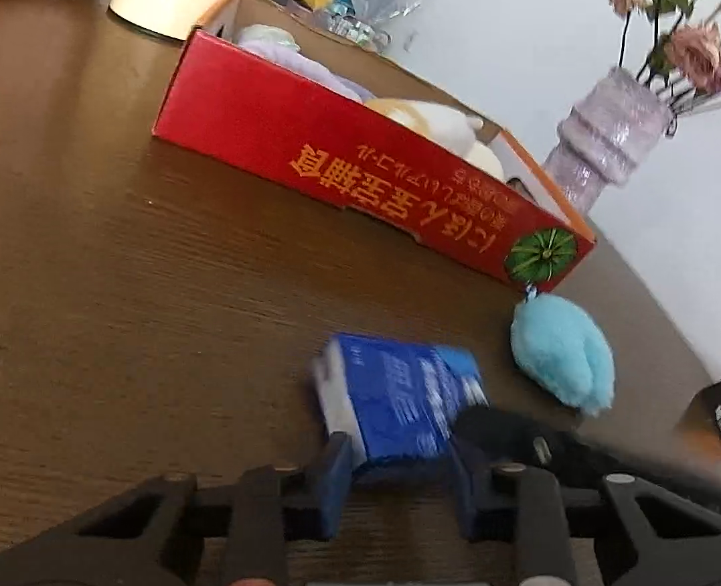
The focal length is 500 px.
I need to know which of the spot at pixel 58,89 and the spot at pixel 342,376 is farther from the camera.
=> the spot at pixel 58,89
How much farther than the spot at pixel 85,442 is the spot at pixel 592,406 from the camera (cm)?
=> 15.8 cm
Tell me: the spot at pixel 37,388 or the spot at pixel 720,299, which is nearer the camera?
=> the spot at pixel 37,388
Tell me if the spot at pixel 567,0 is beyond 52 cm from the camera. True or false?
=> true
Estimate, in the real 3D scene, the distance from the spot at pixel 58,89 to the spot at pixel 567,0. [cm]
=> 132.8 cm
